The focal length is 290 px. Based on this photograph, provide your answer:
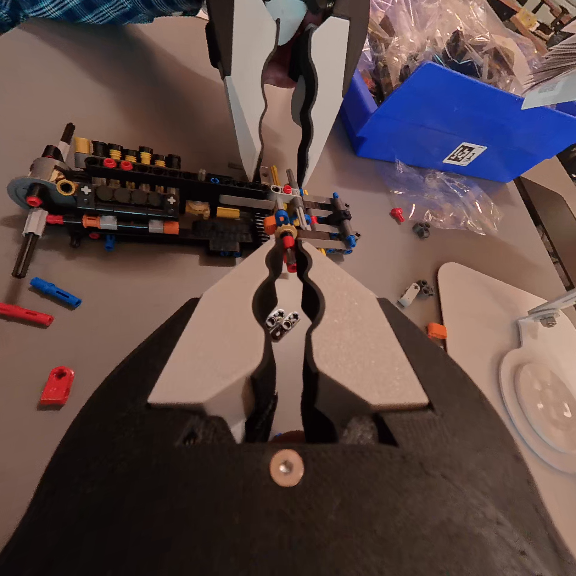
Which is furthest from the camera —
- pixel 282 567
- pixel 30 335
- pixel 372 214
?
pixel 372 214

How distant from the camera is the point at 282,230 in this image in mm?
151

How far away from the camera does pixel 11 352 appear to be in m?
0.134

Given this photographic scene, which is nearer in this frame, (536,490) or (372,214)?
(536,490)

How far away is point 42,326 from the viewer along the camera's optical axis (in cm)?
14.2

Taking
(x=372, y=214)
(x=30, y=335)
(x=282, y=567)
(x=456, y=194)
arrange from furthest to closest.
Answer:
(x=456, y=194)
(x=372, y=214)
(x=30, y=335)
(x=282, y=567)

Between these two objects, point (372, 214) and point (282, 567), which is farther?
point (372, 214)

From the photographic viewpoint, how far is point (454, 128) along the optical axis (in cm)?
28.0

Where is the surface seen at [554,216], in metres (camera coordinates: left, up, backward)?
(-0.388, 0.107, -0.407)

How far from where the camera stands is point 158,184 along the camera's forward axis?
164mm

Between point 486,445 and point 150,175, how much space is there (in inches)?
7.14

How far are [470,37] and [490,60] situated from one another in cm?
2.7

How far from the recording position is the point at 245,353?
0.076 meters

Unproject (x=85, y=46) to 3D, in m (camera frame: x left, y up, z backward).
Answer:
(0.174, 0.209, -0.232)

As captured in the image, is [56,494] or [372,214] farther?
[372,214]

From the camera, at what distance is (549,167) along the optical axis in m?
0.491

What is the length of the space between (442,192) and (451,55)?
12.5 centimetres

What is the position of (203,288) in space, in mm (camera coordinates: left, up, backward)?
(53, 2, -179)

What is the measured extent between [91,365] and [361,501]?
0.143m

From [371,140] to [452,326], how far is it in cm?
19.3

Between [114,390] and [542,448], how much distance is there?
10.60 inches

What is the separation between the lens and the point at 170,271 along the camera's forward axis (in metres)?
0.176

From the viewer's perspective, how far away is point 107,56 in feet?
0.778
